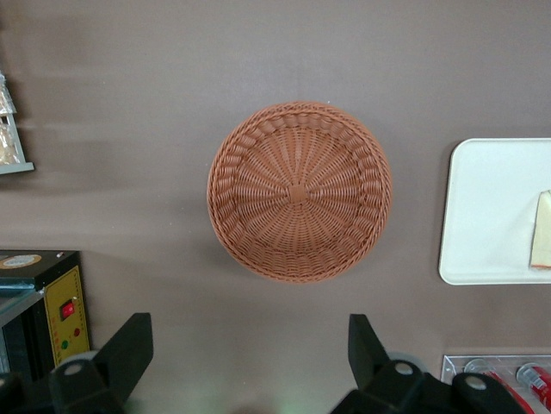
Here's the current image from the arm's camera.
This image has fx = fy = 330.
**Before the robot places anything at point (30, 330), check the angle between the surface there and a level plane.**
28°

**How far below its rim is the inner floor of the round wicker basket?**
4.8 cm

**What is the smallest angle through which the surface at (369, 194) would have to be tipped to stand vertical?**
32°

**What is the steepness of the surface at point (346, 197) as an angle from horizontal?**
6°

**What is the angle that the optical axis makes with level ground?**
77°

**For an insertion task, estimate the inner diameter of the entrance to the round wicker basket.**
27.5 cm

